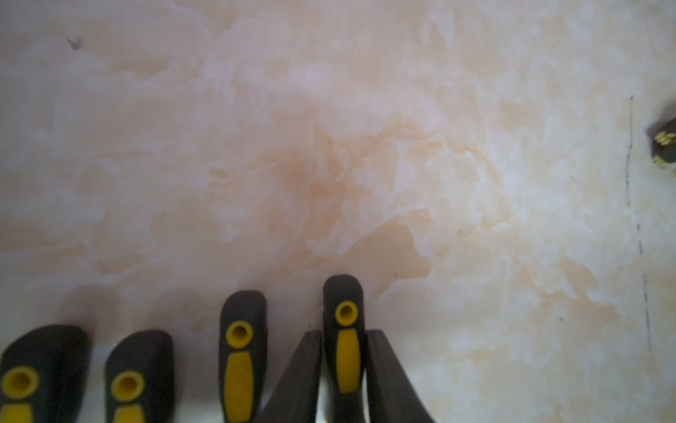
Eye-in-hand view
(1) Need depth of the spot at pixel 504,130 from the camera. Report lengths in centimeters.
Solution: 12.6 centimeters
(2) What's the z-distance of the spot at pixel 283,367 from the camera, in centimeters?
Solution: 9.6 centimeters
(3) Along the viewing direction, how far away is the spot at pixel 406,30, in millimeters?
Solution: 117 millimeters
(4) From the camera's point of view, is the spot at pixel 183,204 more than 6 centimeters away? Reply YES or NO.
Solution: YES
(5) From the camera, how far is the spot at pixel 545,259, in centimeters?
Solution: 12.8 centimeters
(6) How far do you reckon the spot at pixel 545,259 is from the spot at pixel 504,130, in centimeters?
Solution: 6.9 centimeters
